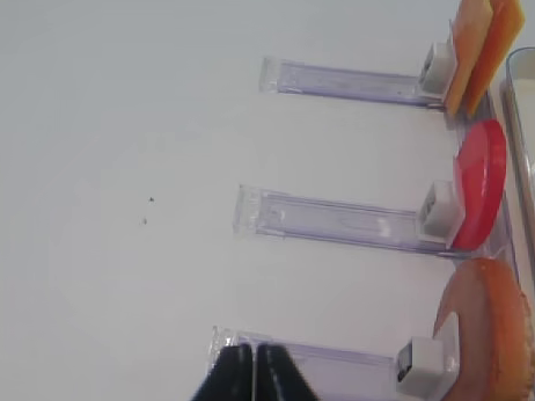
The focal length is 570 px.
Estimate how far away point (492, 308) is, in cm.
23.8
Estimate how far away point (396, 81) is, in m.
0.454
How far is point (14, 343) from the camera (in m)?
0.318
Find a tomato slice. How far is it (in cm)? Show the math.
Location: (482, 158)
Opposite edges: (478, 247), (481, 122)
Size in the image = √((481 - 478)² + (247 - 122)²) = 125 px
Actual size ≈ 7.3 cm
Distance from the camera = focal length · actual size / size in the image = 570 · 7.3 / 125 = 33.3 cm
